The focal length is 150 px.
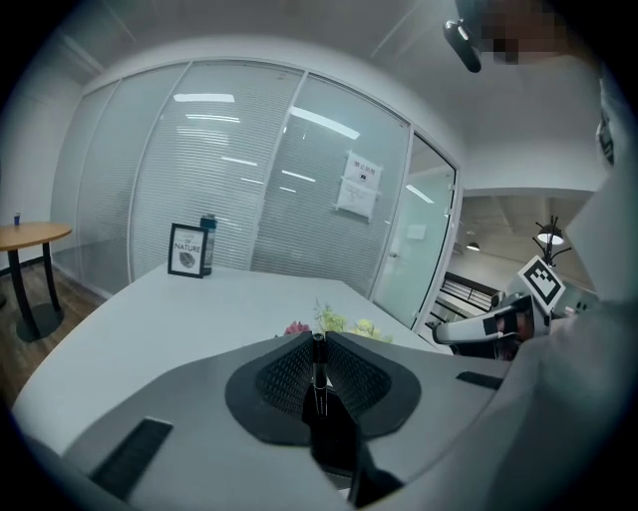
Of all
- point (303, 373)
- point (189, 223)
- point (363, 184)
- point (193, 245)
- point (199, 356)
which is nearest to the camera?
point (303, 373)

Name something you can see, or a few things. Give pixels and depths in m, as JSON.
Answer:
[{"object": "thin black marker", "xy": [317, 371], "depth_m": 0.098}]

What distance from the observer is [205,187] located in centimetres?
83.1

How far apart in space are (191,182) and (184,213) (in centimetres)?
22.1

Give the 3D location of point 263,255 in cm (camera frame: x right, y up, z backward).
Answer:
(-39.8, 1.5, -103.5)

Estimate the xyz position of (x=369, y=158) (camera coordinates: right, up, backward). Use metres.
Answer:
(0.412, 0.819, -1.081)

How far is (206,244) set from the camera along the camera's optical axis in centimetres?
51.6

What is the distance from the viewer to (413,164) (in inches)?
53.04

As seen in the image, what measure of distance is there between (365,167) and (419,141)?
96.1cm

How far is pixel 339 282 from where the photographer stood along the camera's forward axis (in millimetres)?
937

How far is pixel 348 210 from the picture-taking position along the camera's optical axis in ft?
3.69

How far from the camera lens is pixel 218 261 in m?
0.95

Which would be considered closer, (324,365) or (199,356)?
(324,365)

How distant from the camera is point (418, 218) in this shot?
167.1cm

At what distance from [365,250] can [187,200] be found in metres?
1.41

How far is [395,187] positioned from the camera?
1.19 meters

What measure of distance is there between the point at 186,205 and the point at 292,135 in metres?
0.90

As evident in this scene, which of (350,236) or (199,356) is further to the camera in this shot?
(350,236)
